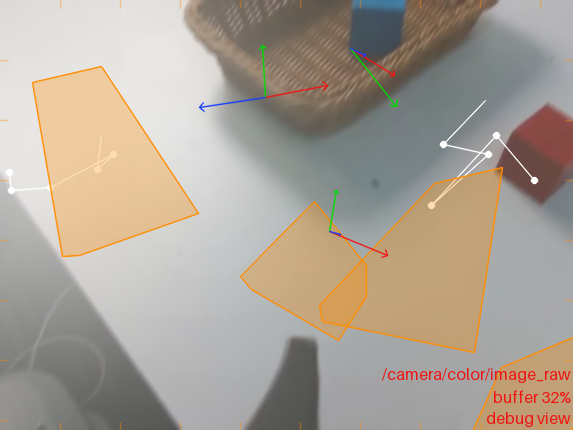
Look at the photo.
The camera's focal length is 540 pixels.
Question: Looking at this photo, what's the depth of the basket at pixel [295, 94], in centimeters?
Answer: 45 cm

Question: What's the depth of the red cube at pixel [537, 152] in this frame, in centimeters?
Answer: 43 cm

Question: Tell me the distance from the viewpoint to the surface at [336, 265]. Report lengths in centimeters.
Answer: 44 cm

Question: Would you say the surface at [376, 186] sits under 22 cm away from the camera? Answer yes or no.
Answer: No

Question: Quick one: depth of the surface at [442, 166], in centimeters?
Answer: 49 cm

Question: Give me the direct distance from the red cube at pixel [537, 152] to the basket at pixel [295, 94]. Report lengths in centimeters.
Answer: 20 cm

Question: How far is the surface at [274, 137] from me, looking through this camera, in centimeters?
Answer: 51 cm

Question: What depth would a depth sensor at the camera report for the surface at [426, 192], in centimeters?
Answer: 47 cm

